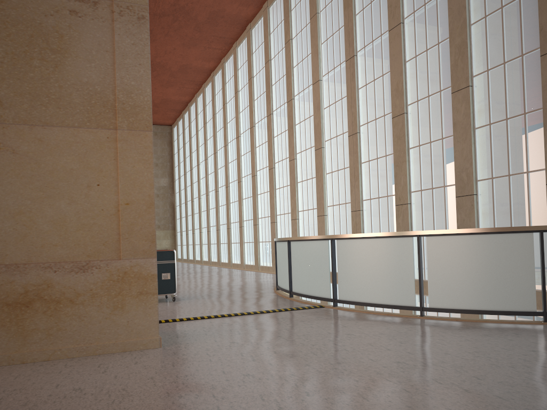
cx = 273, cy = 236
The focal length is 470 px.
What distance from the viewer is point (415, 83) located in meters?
17.8

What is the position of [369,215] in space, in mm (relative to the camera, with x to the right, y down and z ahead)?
(4230, -884, 20854)

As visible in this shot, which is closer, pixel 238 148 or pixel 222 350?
pixel 222 350

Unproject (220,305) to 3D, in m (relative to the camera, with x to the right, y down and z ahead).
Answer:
(-1.43, 1.87, 12.76)

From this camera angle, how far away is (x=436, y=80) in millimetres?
16757

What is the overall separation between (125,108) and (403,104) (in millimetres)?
13334

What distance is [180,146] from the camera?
57376 mm

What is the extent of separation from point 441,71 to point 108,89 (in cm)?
1285

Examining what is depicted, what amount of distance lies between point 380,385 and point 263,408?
143 cm

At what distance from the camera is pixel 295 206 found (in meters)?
27.6

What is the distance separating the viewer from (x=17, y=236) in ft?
22.8

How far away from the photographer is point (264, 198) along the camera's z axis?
3236cm

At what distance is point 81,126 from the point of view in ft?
24.1

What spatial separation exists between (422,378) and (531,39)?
1193 centimetres

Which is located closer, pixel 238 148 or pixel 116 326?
pixel 116 326

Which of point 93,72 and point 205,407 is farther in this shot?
point 93,72

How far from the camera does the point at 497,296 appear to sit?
8.86 m

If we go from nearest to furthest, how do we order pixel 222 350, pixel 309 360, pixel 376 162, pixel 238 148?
pixel 309 360 → pixel 222 350 → pixel 376 162 → pixel 238 148

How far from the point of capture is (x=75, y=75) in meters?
7.32

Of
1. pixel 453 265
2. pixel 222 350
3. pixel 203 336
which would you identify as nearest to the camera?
pixel 222 350

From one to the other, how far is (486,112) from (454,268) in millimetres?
7775

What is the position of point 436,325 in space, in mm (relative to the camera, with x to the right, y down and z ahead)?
(2996, 1652, 8678)

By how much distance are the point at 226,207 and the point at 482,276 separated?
3227cm
